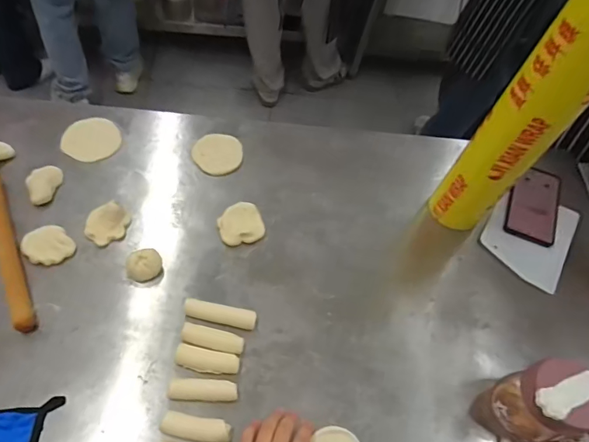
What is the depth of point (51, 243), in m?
0.64
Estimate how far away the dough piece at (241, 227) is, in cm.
68.0
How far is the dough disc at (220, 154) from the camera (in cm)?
75.8
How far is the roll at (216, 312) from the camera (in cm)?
60.5
